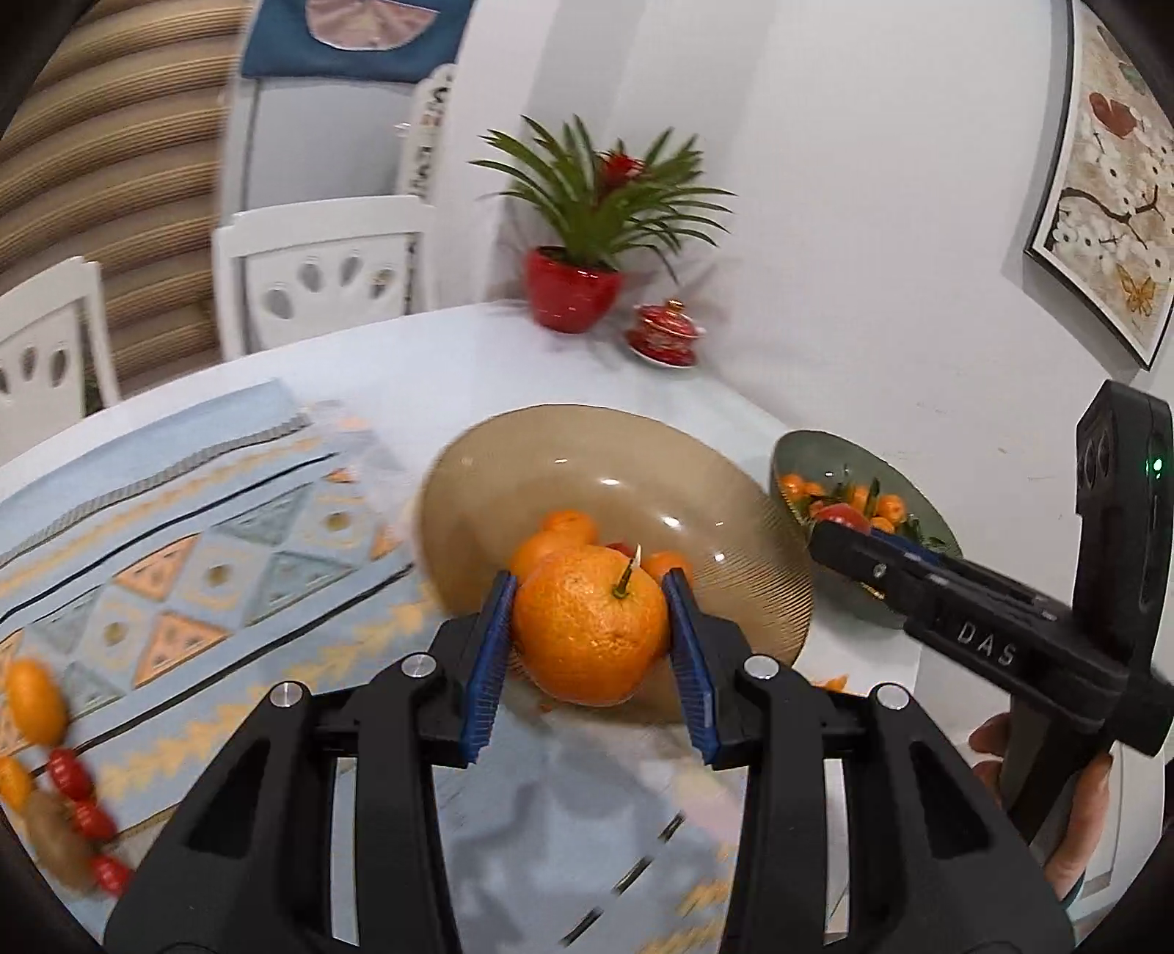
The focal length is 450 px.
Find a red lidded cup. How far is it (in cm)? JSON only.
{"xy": [665, 331], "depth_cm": 61.8}
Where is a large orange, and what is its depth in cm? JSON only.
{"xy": [588, 624], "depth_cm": 9.5}
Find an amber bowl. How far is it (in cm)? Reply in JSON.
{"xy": [624, 456], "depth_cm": 39.2}
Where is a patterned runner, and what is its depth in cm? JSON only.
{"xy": [221, 529], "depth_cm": 24.6}
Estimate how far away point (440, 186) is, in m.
0.691
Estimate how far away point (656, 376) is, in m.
0.649
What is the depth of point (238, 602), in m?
0.217
